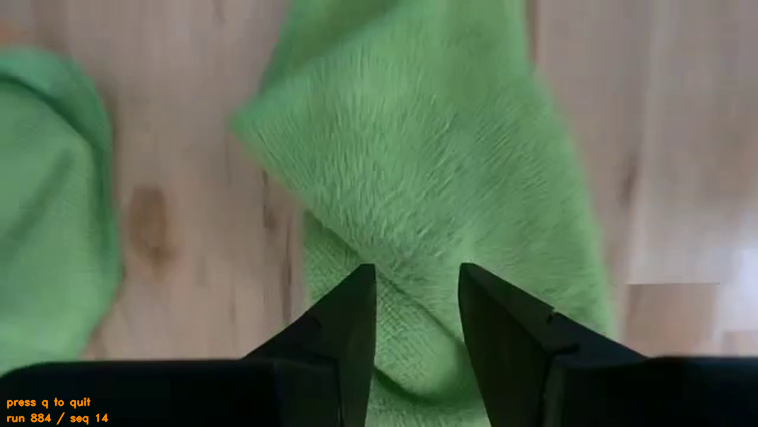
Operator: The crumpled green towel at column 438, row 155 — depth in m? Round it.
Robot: 0.13
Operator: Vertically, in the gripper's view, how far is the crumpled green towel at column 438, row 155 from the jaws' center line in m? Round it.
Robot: up 0.03
